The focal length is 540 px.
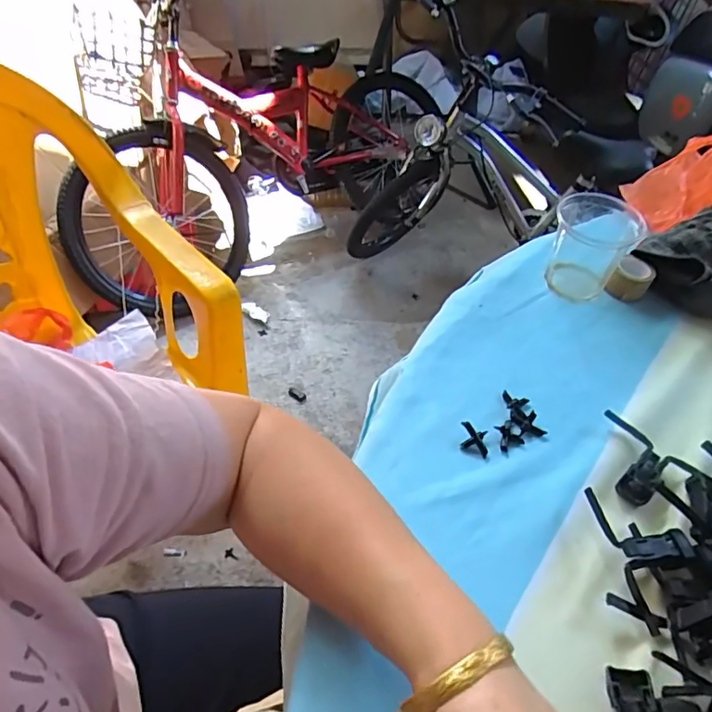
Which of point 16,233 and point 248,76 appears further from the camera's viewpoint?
point 248,76

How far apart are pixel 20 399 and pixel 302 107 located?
172.2 cm

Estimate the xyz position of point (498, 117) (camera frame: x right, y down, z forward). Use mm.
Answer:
(696, -1167, 2608)

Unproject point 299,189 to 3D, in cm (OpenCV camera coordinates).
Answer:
(-19.0, -56.5, 182.6)

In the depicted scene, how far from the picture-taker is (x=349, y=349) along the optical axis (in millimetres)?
1570

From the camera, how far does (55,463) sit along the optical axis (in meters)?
0.21

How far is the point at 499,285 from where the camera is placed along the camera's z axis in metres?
0.50

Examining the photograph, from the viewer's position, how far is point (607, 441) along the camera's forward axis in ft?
1.26

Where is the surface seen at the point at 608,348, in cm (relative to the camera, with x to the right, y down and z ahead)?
(21.3, -0.7, 45.1)

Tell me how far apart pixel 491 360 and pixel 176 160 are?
1412 millimetres

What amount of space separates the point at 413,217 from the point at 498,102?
119.6cm

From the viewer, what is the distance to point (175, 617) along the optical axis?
567mm

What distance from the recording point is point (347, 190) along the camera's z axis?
6.550 ft

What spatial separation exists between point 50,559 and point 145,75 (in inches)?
62.07

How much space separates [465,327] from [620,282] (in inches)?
6.09

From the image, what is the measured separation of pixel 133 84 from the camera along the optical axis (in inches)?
58.96

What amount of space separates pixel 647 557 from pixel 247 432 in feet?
0.80

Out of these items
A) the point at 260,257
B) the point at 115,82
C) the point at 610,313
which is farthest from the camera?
the point at 260,257

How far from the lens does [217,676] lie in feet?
1.86

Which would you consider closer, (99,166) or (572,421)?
(572,421)

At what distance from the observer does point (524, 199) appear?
2.50m

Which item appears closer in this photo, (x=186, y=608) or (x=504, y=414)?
(x=504, y=414)

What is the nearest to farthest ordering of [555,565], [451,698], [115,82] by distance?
[451,698] < [555,565] < [115,82]
